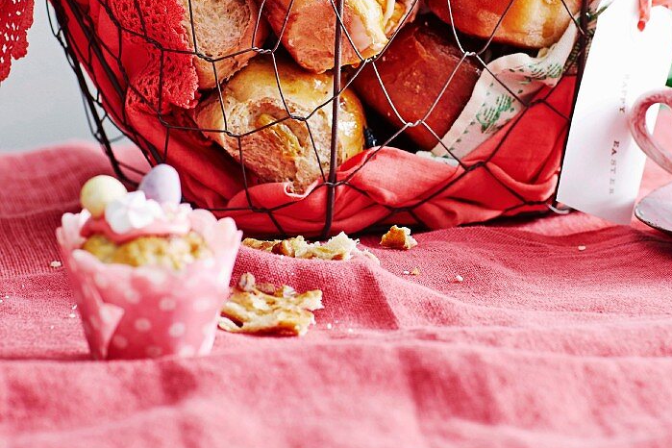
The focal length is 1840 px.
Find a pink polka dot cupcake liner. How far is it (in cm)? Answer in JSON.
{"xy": [150, 294], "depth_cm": 70.4}
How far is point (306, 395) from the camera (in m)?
0.69
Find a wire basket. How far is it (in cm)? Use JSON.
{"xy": [386, 137], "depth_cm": 90.9}
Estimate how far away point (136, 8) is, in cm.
83.2
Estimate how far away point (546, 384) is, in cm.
70.1
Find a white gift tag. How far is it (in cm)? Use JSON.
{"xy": [611, 103], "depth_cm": 89.2}
